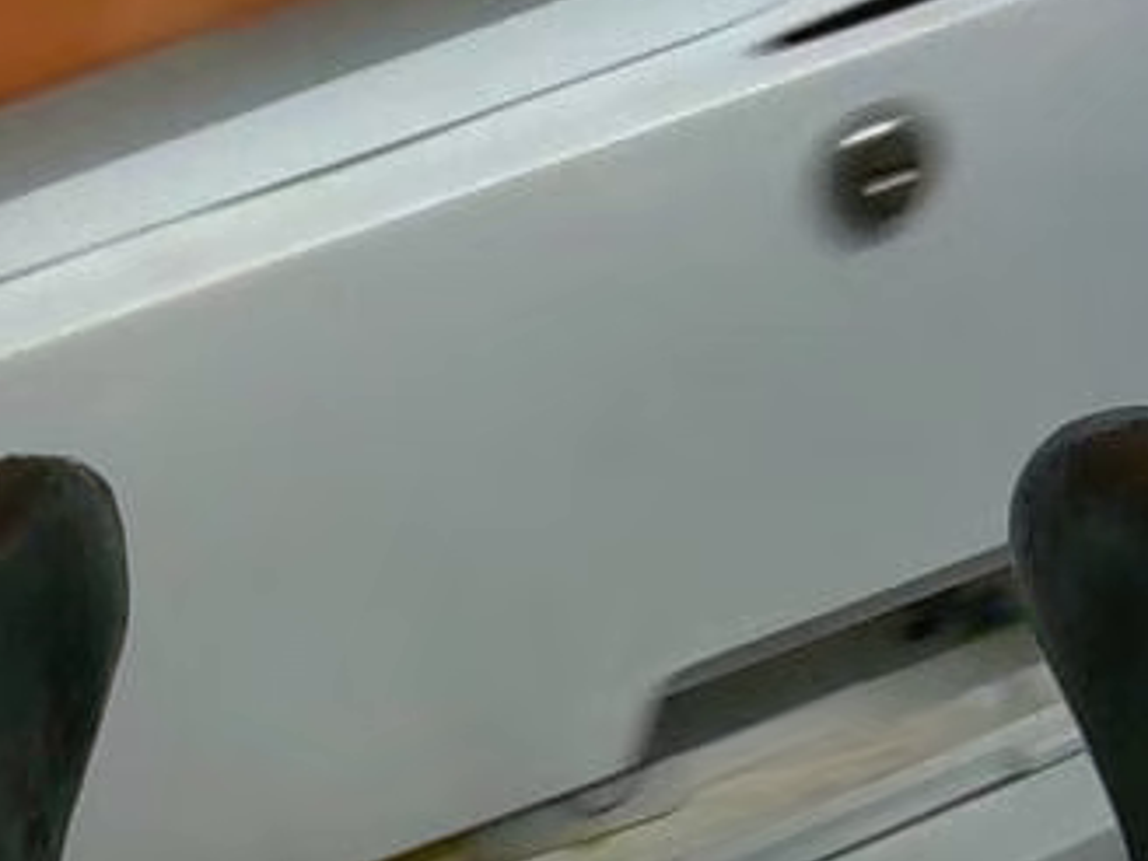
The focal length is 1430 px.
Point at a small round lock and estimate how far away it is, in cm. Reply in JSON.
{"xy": [876, 166], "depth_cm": 23.0}
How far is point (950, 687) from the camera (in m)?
0.415
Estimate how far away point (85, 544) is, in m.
0.093
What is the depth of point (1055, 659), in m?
0.099
